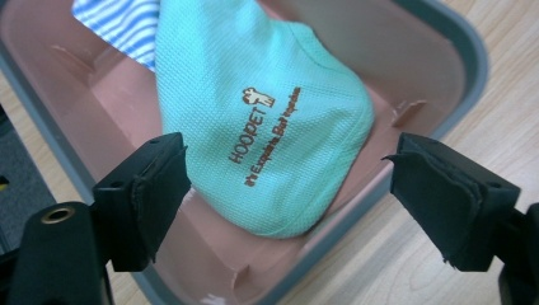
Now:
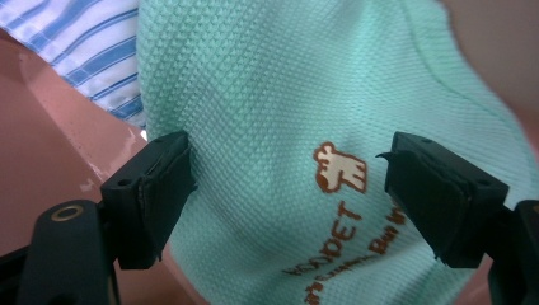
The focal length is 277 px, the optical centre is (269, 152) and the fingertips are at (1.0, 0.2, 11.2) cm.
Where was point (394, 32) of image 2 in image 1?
[288, 41]
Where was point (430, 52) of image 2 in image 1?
[309, 50]
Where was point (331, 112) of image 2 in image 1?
[254, 75]
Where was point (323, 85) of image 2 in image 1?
[252, 65]
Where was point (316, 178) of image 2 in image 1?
[242, 98]
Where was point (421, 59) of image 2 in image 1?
[306, 53]
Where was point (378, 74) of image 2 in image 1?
[282, 61]
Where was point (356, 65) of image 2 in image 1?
[270, 57]
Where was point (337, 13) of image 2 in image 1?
[254, 31]
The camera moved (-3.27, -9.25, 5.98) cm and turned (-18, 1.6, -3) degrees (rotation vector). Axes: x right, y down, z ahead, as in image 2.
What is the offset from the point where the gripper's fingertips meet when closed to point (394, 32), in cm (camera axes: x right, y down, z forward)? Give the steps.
Same point in image 1: (288, 41)
Lens distortion: small
With the camera's turn undone = (288, 41) rotated by (18, -1.6, 3) degrees = (293, -77)
Disparity in y = -77 − 32 = -109 px
Pixels from centre = -77 − 152 = -229 px
Depth = (focal length × move down − pixels from centre × move ahead) / disparity = (277 × (-9.25) − (-229) × 5.98) / (-109) = (-2562.25 − (-1369.42)) / (-109) = -1192.83 / (-109) = 10.9 cm
Right of the camera = (x − centre x) × depth / focal length = (394 − 269) × 10.9 / 277 = 4.9 cm
Down from the camera = (y − centre y) × depth / focal length = (32 − 152) × 10.9 / 277 = -4.7 cm
From the fingertips = (right, down, depth) − fingertips = (4.9, -4.7, 10.9) − (1.0, 0.2, 11.2) = (3.9, -4.9, -0.3) cm
Would closing now pinch that exact spot? no
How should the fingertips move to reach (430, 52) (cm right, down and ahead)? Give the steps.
Same point in image 1: (309, 50)
Lens distortion: small
With the camera's turn undone = (309, 50) rotated by (18, -1.6, 3) degrees = (317, -63)
Disparity in y = -63 − 52 = -115 px
Pixels from centre = -63 − 152 = -215 px
Depth = (focal length × move down − pixels from centre × move ahead) / disparity = (277 × (-9.25) − (-215) × 5.98) / (-115) = (-2562.25 − (-1285.7)) / (-115) = -1276.55 / (-115) = 11.1 cm
Right of the camera = (x − centre x) × depth / focal length = (430 − 269) × 11.1 / 277 = 6.5 cm
Down from the camera = (y − centre y) × depth / focal length = (52 − 152) × 11.1 / 277 = -4.0 cm
From the fingertips = (right, down, depth) − fingertips = (6.5, -4.0, 11.1) − (1.0, 0.2, 11.2) = (5.5, -4.2, -0.1) cm
Would closing now pinch that exact spot? no
